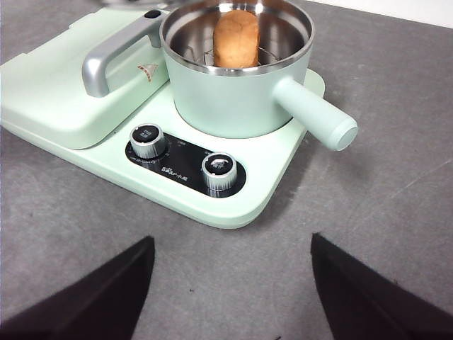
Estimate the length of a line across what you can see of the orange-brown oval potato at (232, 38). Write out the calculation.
Actual size ≈ 4.7 cm
Edges: (214, 38), (259, 38)
Apparent size = 259 - 214 = 45 px
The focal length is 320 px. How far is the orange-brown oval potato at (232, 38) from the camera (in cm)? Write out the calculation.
Distance = focal length * actual size / apparent size = 320 * 4.7 / 45 = 33.4 cm
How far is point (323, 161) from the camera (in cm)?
40.0
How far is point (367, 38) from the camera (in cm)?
58.3
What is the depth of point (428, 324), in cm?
6.7
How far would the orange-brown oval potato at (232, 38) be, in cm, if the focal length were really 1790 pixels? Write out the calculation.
Distance = focal length * actual size / apparent size = 1790 * 4.7 / 45 = 187.0 cm
